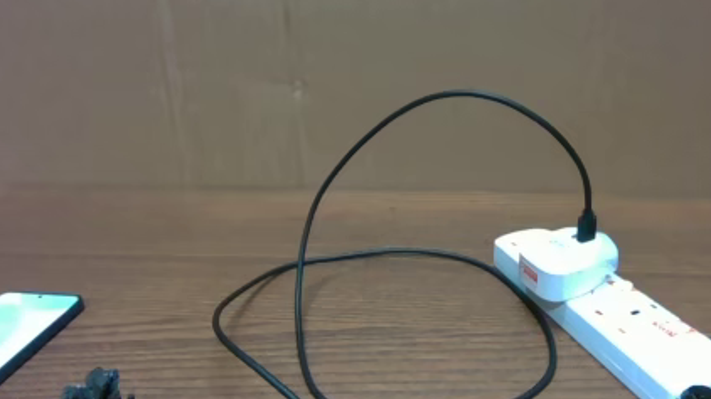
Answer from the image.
- Please tell me the depth of pixel (x=299, y=366) as seen from the camera. Use centimetres.
- About 37.7 cm from the camera.
- What is the distance between the camera and pixel (x=179, y=39), in centimetres?
- The camera is 62.4 cm from pixel (x=179, y=39).
- depth of pixel (x=524, y=371)
Use centimetres.
- The camera is 35.3 cm from pixel (x=524, y=371).
